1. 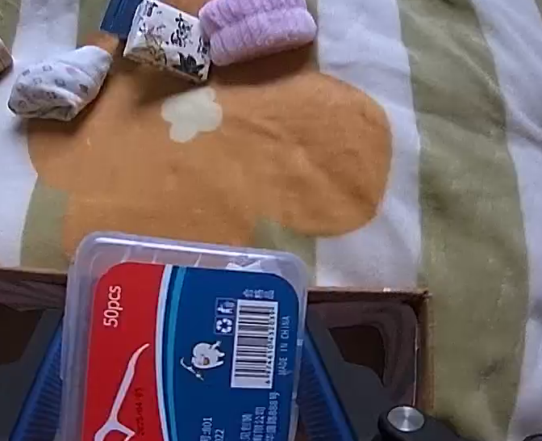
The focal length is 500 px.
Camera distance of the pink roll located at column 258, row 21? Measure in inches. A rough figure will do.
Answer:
13 inches
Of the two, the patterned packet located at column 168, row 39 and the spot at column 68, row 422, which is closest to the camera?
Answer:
the spot at column 68, row 422
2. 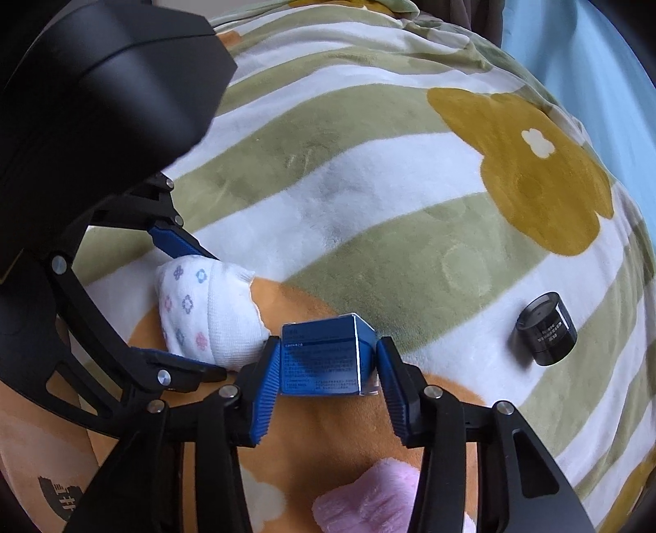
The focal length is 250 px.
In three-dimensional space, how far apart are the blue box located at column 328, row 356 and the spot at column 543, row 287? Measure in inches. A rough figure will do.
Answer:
6 inches
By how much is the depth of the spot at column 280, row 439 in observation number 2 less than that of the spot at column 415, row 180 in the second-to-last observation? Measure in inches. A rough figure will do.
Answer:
8 inches
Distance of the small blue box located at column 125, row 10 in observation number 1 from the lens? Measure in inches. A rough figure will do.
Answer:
13 inches
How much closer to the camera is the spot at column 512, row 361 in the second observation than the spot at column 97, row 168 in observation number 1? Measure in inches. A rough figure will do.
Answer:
9 inches
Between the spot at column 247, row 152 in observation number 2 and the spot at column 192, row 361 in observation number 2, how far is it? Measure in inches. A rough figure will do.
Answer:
6 inches
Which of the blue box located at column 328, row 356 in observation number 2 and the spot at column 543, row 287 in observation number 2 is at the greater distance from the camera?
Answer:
the spot at column 543, row 287 in observation number 2
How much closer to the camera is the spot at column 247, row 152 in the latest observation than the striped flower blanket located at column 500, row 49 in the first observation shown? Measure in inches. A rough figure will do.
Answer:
6 inches
